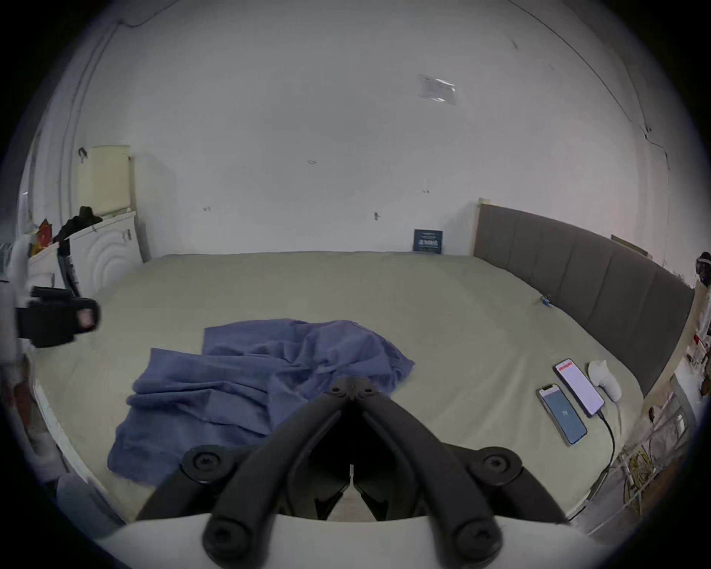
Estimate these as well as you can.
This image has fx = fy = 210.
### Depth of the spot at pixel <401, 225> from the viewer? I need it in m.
1.092

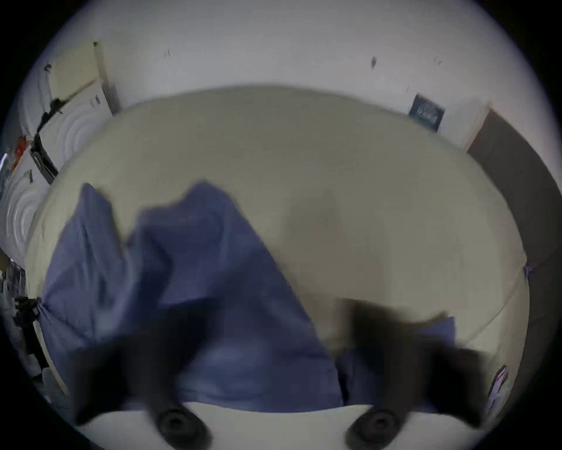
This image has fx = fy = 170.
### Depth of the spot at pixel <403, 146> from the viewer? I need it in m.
0.155

